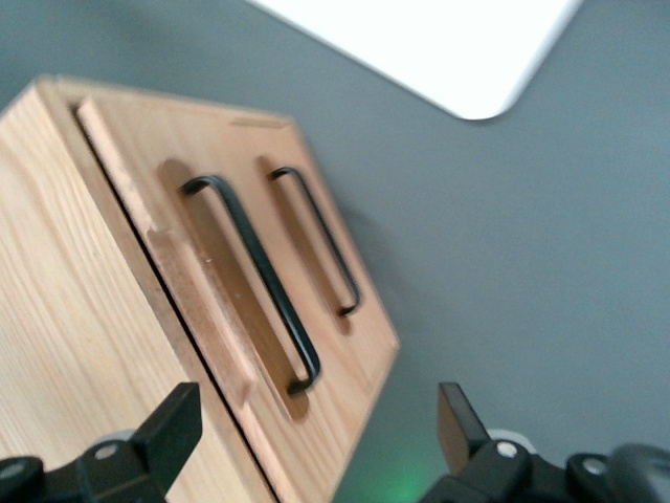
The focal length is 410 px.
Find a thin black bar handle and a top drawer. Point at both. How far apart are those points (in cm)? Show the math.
Thin black bar handle: pixel (194, 186), depth ≈ 25.0 cm
Top drawer: pixel (222, 193), depth ≈ 25.2 cm
Offset in the image plane ≈ 1.8 cm
Depth offset = 25.2 - 25.0 = 0.2 cm
Total distance = √(offset in the image plane² + depth offset²) = √(1.8² + 0.2²) = 1.8 cm
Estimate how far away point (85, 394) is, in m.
0.247
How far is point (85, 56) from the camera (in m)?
0.612
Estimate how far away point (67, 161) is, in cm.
20.6
